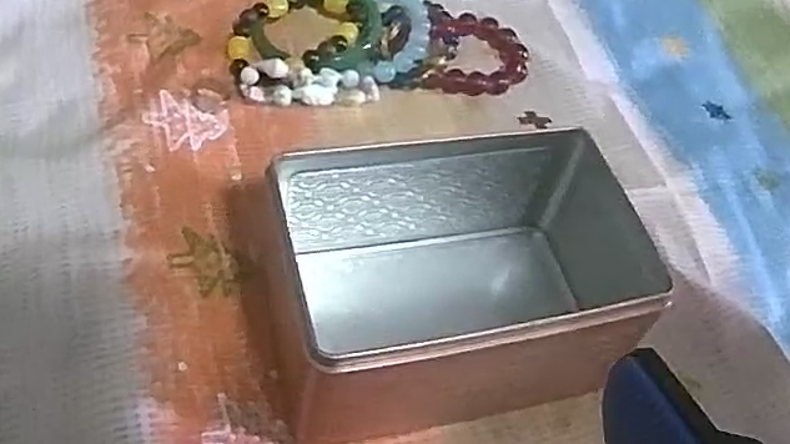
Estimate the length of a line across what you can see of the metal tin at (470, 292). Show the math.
Actual size ≈ 11.1 cm
Edges: (450, 139), (487, 414)
Apparent size = √((487 - 450)² + (414 - 139)²) = 277 px
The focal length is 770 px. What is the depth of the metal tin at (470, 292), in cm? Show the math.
Distance from the camera = focal length · actual size / apparent size = 770 · 11.1 / 277 = 30.9 cm
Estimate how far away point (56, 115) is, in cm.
37.2
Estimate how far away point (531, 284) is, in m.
0.330
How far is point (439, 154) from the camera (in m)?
0.307
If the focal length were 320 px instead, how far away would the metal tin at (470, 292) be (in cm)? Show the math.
Distance from the camera = focal length · actual size / apparent size = 320 · 11.1 / 277 = 12.8 cm
